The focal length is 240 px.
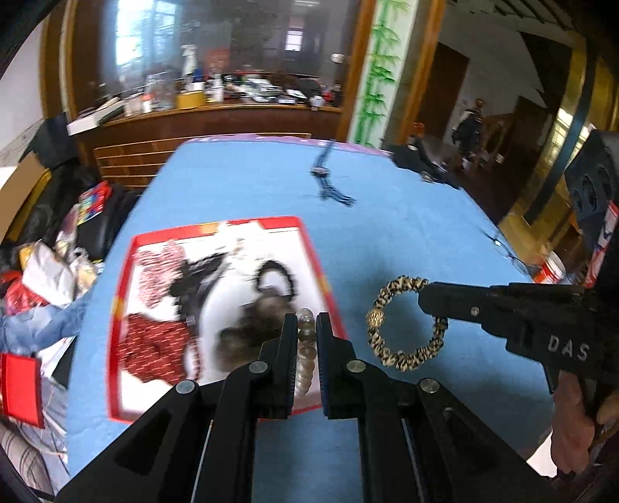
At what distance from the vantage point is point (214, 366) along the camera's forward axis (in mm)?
220

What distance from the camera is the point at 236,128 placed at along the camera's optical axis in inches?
28.14

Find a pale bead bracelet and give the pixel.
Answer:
[305,348]

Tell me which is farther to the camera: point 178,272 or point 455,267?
point 455,267

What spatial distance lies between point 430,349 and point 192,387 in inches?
5.38

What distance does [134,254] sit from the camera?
0.932 ft

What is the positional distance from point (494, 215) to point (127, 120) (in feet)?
9.058

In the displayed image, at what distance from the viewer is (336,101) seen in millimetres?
729

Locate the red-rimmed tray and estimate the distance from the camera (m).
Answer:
[120,310], 0.222 m

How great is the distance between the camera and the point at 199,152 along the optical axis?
21.30 inches

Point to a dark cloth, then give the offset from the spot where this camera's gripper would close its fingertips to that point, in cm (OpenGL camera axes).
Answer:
[422,163], offset (35.5, 33.2, -50.2)

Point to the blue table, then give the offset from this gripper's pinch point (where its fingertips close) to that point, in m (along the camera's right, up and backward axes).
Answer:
(406, 232), offset (0.190, 0.086, -0.297)

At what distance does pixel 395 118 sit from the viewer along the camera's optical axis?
0.830 meters

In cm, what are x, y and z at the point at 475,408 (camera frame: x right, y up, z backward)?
(22.3, -19.8, -21.0)

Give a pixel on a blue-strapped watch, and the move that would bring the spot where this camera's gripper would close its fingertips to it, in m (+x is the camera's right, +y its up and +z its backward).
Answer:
(320,172), offset (0.029, 0.230, -0.379)

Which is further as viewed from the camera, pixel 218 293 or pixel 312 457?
pixel 218 293

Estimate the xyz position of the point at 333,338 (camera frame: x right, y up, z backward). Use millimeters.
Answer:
(11, -34, -98)

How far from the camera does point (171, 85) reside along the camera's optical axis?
1.852ft

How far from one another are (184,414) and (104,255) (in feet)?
3.082

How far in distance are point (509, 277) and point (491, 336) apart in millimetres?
202

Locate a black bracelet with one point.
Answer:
[275, 277]

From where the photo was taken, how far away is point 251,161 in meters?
0.524

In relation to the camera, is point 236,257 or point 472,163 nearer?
point 236,257
